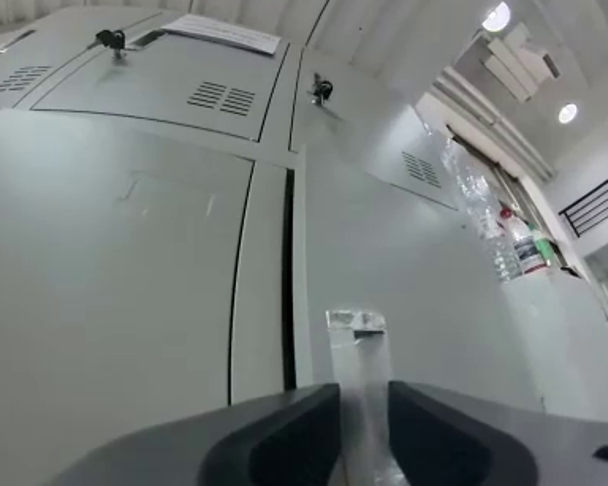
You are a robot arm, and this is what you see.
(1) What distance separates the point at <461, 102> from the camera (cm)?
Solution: Somewhere near 323.0 centimeters.
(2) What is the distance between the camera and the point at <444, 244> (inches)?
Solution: Its depth is about 9.3 inches.
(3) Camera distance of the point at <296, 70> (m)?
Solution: Looks like 0.368 meters.
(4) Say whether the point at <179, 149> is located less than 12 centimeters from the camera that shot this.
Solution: No
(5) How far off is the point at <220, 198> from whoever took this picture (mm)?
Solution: The camera is 174 millimeters from the point at <220, 198>.
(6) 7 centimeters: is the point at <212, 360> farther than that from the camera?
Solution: Yes
